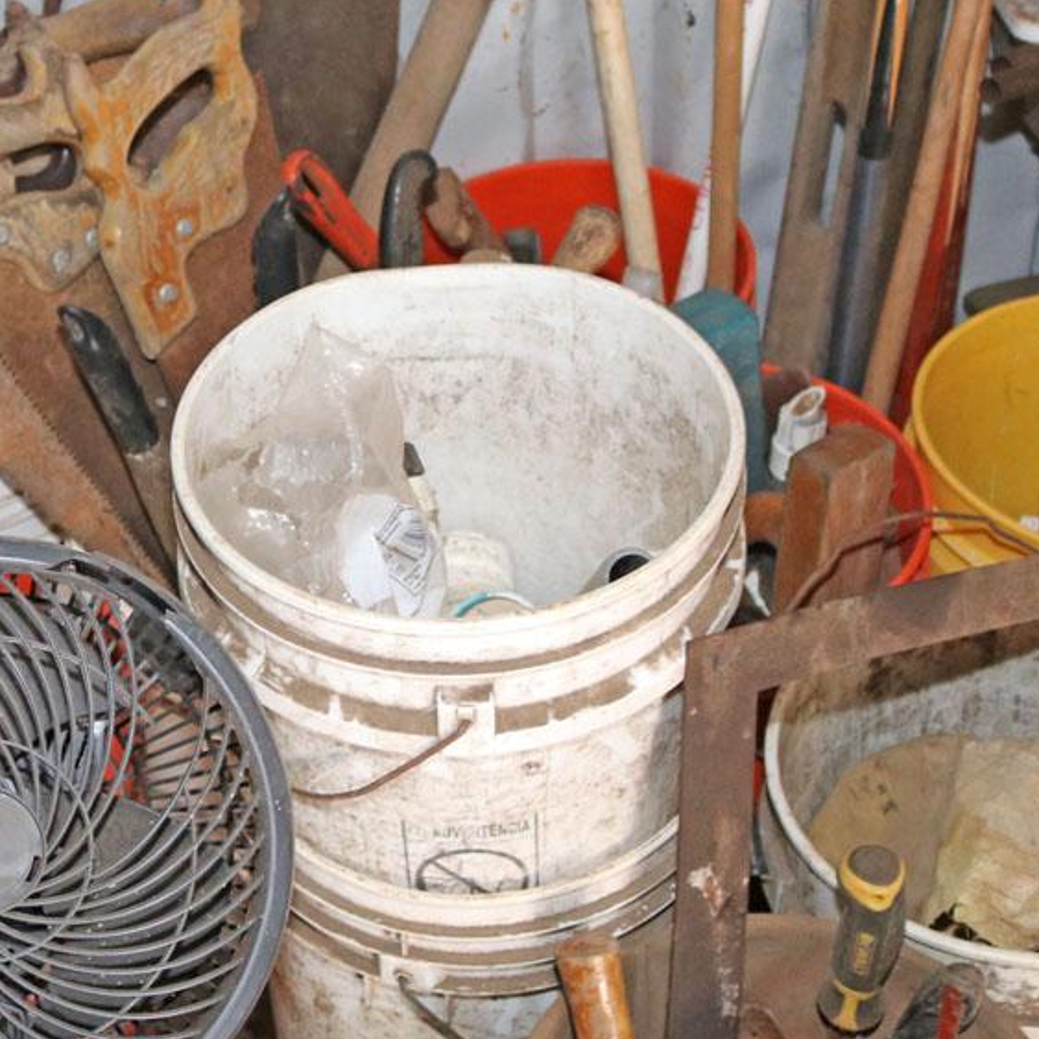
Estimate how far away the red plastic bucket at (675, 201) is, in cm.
245.7
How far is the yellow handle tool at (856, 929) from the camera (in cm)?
161.7
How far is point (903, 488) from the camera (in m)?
2.137
